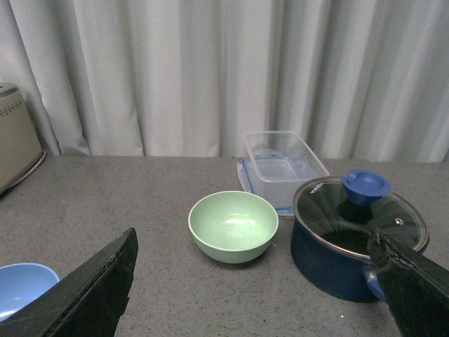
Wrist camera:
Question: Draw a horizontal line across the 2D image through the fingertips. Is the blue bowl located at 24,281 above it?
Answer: no

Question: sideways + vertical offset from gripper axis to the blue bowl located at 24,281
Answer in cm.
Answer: left: 26.5, then down: 22.8

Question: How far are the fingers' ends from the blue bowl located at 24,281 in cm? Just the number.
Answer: 38.4

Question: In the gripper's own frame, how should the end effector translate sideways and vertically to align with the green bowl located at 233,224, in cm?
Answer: right: 0.5, then down: 24.7

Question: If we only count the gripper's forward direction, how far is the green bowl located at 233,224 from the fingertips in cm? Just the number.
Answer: 29.3

